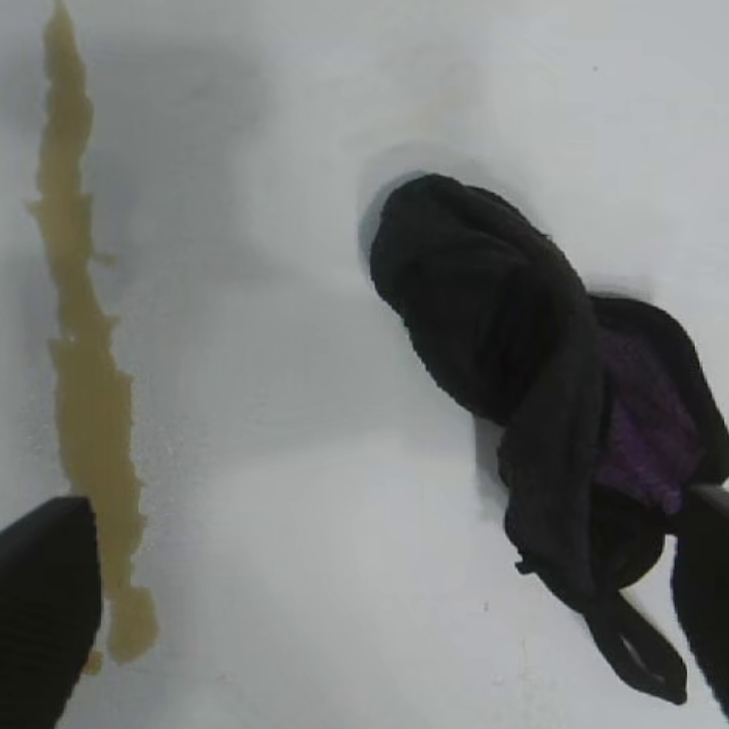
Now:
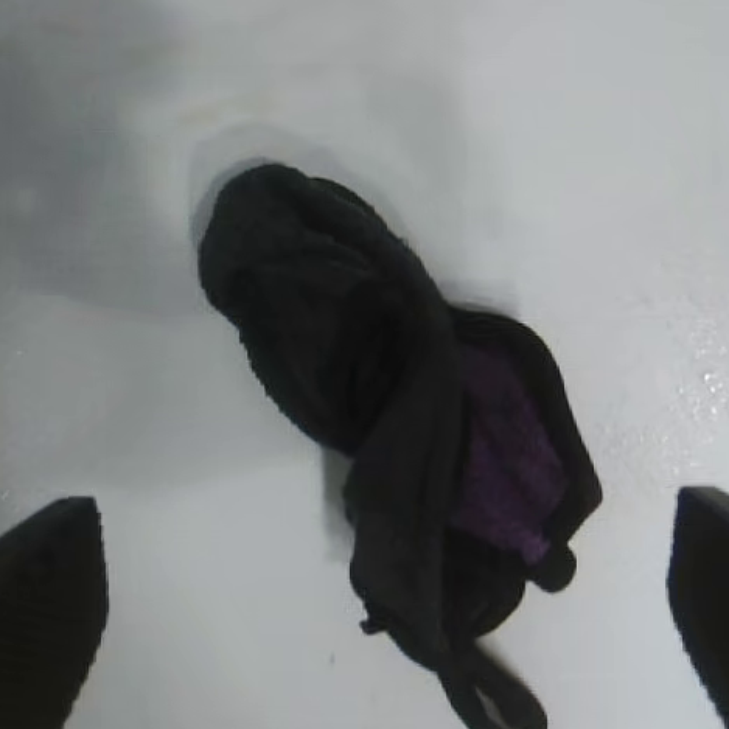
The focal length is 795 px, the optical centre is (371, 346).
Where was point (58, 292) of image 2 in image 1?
[250, 289]
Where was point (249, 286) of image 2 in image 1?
[416, 277]
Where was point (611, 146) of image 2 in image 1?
out of view
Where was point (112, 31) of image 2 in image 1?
[294, 70]
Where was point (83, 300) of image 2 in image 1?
[270, 295]
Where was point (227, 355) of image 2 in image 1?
[392, 339]
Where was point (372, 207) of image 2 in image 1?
[519, 209]
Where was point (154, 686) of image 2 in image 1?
[331, 625]
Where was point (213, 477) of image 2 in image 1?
[380, 446]
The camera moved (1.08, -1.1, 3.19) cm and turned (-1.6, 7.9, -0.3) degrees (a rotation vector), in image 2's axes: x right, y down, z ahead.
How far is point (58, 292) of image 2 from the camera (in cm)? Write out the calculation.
In image 1: (250, 289)
Lens distortion: small
Corrected for the turn = (250, 289) rotated by (1.6, -7.9, 0.3) degrees = (135, 264)
Disparity in x = 135 − 58 = 77 px
Pixels from centre = 135 − 371 = -236 px
Depth = (focal length × move right − pixels from centre × move ahead) / disparity = (795 × 1.08 − (-236) × 3.19) / 77 = (858.6 − (-752.84)) / 77 = 1611.44 / 77 = 20.9 cm
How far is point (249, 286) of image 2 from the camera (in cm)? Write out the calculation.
In image 1: (416, 277)
Lens distortion: small
Corrected for the turn = (416, 277) rotated by (1.6, -7.9, 0.3) degrees = (307, 254)
Disparity in x = 307 − 249 = 58 px
Pixels from centre = 307 − 371 = -64 px
Depth = (focal length × move right − pixels from centre × move ahead) / disparity = (795 × 1.08 − (-64) × 3.19) / 58 = (858.6 − (-204.16)) / 58 = 1062.76 / 58 = 18.3 cm
